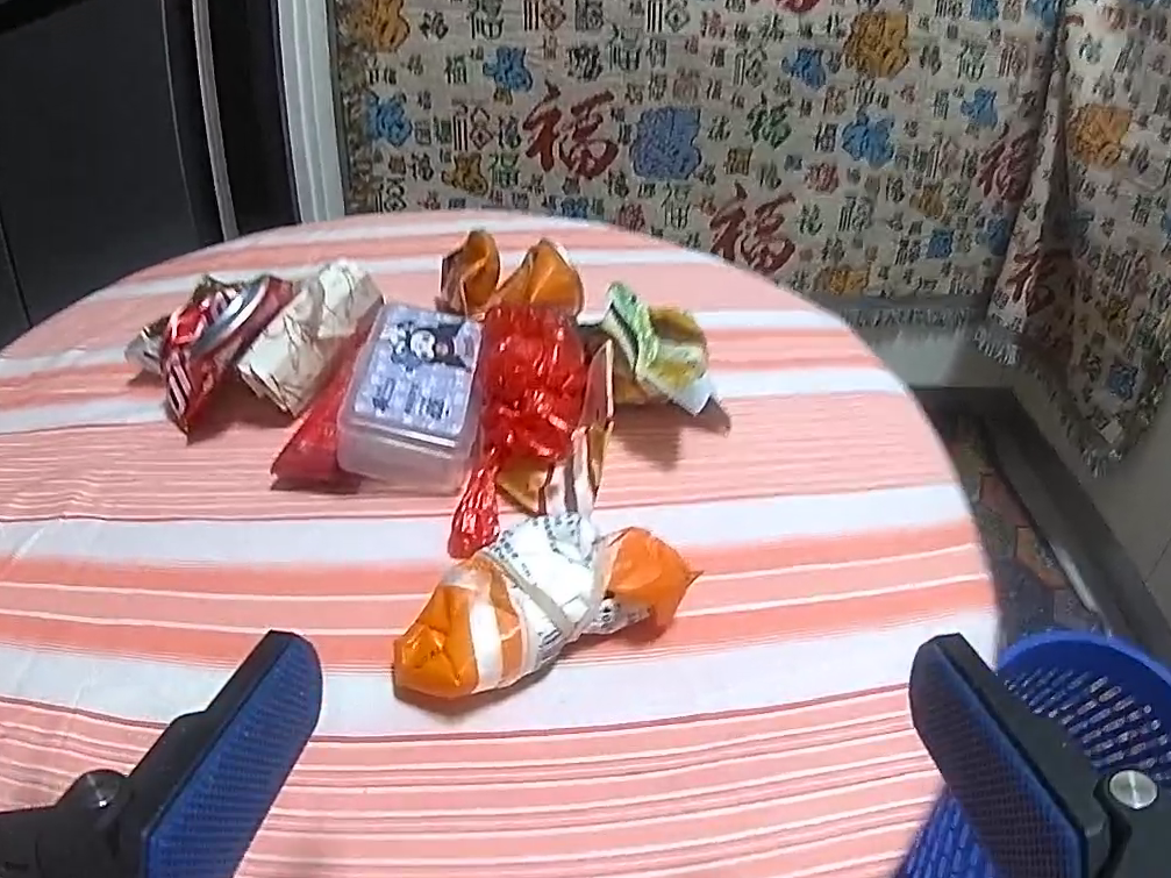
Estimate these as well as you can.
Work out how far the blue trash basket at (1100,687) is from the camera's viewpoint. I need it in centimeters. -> 50.1 centimeters.
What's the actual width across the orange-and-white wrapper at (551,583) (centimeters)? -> 4.9 centimeters.
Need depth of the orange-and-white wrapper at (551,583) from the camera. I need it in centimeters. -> 24.7 centimeters.
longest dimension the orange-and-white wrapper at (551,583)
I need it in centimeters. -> 10.8 centimeters.
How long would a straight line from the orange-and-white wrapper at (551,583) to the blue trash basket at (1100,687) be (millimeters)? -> 555 millimeters.
